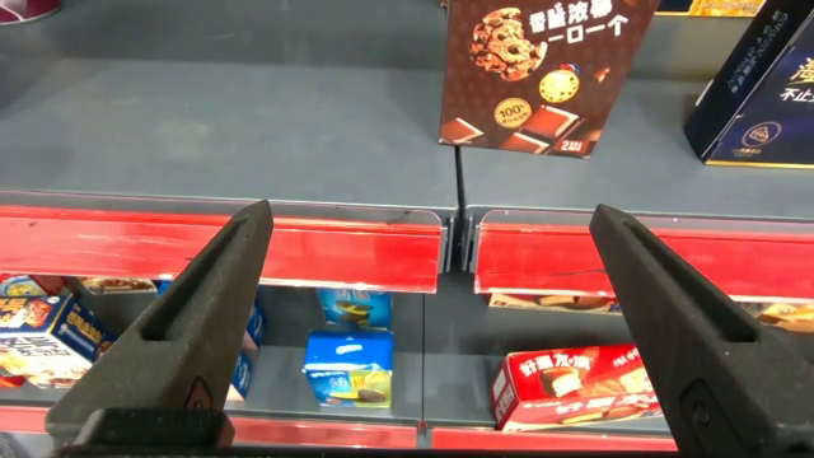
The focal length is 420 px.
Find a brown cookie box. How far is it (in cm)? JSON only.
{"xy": [541, 70], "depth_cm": 20.5}
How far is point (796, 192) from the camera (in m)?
0.223
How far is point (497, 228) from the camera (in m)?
0.211
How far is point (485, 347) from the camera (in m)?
0.594
